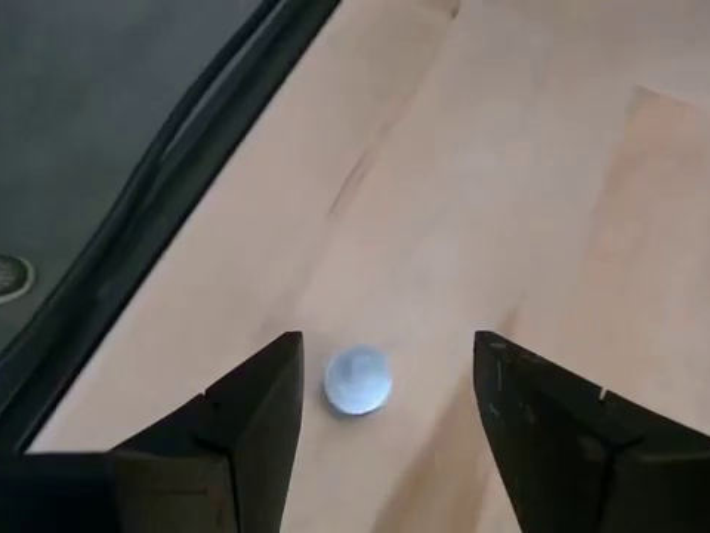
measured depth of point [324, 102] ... 20.0 centimeters
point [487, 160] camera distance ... 19.6 centimeters
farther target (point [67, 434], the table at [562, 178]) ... The table at [562, 178]
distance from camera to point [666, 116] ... 21.3 centimeters
